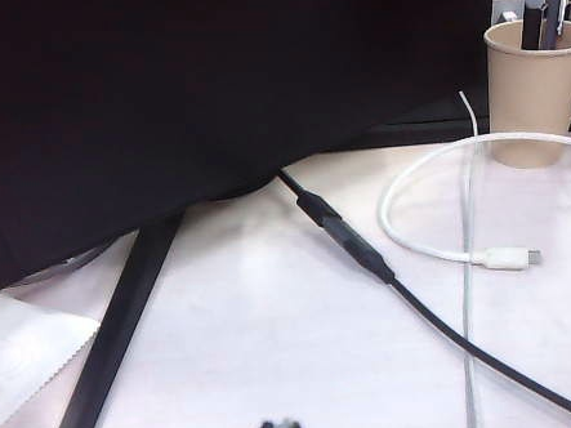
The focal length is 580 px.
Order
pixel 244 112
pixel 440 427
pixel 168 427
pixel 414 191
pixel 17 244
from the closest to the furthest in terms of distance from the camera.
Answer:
pixel 440 427, pixel 168 427, pixel 17 244, pixel 244 112, pixel 414 191

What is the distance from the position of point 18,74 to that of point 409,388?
0.742ft

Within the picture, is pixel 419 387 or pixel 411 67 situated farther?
pixel 411 67

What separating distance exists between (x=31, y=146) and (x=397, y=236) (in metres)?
0.21

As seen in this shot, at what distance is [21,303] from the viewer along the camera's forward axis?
1.184ft

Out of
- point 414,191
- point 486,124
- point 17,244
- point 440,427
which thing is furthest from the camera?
point 486,124

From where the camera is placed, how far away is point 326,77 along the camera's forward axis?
0.36 metres

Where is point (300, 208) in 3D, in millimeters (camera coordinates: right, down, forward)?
(10, -4, 390)

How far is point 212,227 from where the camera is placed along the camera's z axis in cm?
41.1

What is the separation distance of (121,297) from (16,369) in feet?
0.20

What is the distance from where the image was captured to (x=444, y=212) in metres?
0.40

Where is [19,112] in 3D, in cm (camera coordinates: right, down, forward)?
(-11.8, -4.6, 27.6)

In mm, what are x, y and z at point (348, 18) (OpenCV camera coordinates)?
(38, -118, 352)

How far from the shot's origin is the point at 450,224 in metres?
0.38

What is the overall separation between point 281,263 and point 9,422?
16.2 centimetres

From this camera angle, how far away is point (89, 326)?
33.7cm

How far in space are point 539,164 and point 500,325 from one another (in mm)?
178

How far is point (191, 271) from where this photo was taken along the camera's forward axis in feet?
1.22

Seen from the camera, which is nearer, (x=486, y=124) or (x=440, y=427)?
(x=440, y=427)

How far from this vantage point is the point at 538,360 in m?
0.28

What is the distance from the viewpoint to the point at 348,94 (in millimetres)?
380

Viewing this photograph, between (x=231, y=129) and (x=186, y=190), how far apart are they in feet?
0.14
